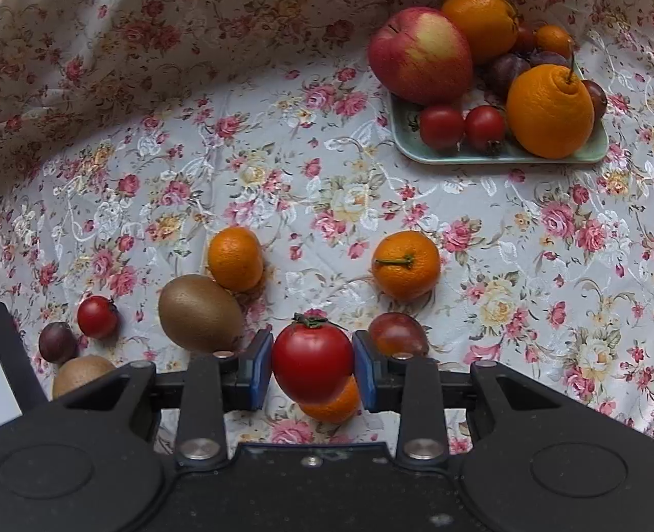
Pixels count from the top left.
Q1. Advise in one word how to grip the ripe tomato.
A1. Gently

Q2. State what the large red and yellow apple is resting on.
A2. A pale green tray

Q3. Which is the more faraway one, the tomato located at (312, 360) or the surface at (186, 427)?
A3. the tomato located at (312, 360)

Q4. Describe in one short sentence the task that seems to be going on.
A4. A gripper seems to be picking up a tomato, perhaps to move it to the tray of fruit.

Q5. Checking: how far is the surface at (179, 34) from my camera right now in mm? A rough figure will do.
A5. approx. 272 mm

